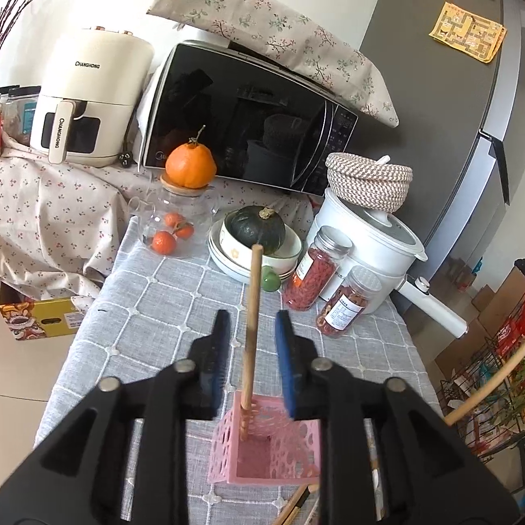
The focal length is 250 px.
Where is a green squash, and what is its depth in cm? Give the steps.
Pixel: (253, 224)
Edges: (228, 215), (284, 238)
Apparent size = √((284 - 228)² + (238 - 215)²) = 61 px
True size ≈ 10.8 cm
Depth = focal length × true size / apparent size = 250 × 10.8 / 61 = 44.3 cm
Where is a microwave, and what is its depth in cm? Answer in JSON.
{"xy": [273, 127], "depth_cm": 46.6}
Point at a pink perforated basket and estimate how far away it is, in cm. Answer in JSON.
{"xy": [279, 451], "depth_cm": 19.2}
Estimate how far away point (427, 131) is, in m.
0.493
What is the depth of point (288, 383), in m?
0.075
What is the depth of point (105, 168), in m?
0.437
